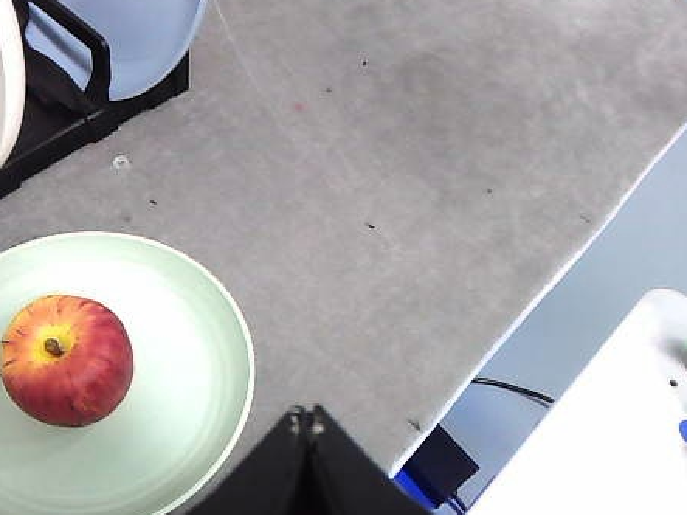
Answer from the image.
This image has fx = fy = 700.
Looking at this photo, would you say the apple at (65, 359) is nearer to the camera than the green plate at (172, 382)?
yes
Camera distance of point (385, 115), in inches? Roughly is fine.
The camera is 24 inches from point (385, 115).
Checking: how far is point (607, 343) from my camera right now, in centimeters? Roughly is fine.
Maybe 52 centimeters.
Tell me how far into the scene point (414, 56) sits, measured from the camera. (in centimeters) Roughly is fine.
Maybe 67 centimeters.
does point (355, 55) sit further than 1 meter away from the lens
no
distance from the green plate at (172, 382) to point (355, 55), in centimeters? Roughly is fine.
approx 37 centimeters
